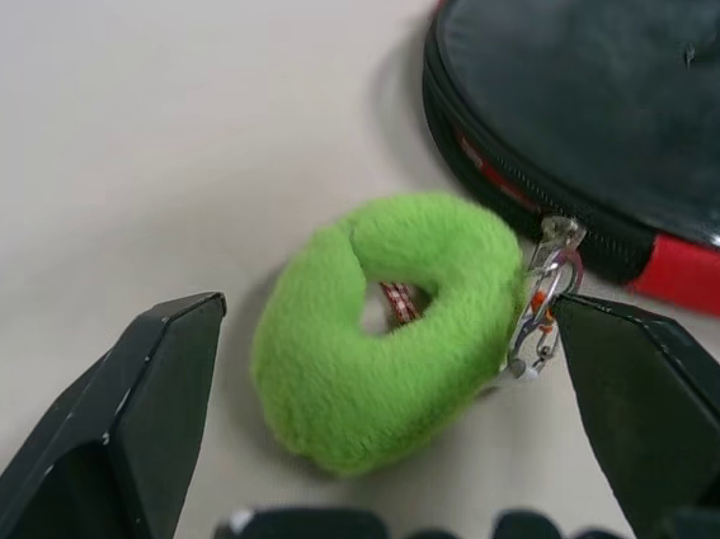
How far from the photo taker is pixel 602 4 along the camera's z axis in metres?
0.19

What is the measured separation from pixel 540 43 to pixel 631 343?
0.14 m

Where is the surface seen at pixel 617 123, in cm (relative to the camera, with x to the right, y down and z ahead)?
(8.1, -4.6, 15.6)

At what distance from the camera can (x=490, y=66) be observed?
17.2 cm

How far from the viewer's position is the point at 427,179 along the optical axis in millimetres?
173

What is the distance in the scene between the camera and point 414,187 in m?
0.17

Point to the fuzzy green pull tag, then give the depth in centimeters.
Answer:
(382, 324), 13.8 centimeters

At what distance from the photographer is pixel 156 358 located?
0.07 meters

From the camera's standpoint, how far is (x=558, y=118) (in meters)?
0.16

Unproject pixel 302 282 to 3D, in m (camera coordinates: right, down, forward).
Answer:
(-0.013, 0.003, 0.118)

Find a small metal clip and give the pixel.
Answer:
(547,291)

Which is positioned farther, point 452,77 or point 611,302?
point 452,77

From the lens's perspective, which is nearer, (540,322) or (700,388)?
(700,388)

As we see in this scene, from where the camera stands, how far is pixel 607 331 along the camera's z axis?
8.4 cm

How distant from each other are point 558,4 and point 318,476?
7.54 inches

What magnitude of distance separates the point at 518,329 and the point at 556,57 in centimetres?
11.3

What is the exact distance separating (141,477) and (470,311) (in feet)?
0.24

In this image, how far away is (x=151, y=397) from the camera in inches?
2.58
